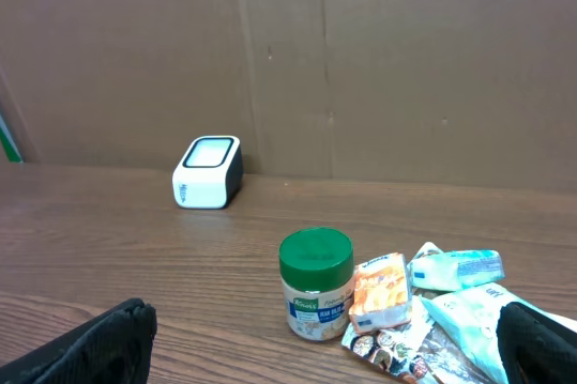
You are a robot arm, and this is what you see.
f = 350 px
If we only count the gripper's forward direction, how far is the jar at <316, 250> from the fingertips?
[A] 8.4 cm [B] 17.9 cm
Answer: B
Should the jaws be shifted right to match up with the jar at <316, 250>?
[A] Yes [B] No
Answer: B
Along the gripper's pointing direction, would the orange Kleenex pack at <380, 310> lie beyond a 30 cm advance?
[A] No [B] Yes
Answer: A
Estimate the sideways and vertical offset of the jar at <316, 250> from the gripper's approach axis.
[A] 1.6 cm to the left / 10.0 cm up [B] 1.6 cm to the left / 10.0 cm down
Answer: B
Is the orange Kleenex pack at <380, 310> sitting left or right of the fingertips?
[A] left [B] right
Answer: B
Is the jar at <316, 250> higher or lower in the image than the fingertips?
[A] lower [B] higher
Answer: B
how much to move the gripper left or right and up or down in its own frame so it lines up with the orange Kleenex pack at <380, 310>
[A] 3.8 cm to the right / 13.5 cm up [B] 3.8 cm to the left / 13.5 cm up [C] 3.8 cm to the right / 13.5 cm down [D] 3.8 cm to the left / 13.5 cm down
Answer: C
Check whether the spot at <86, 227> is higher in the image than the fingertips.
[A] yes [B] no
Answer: A
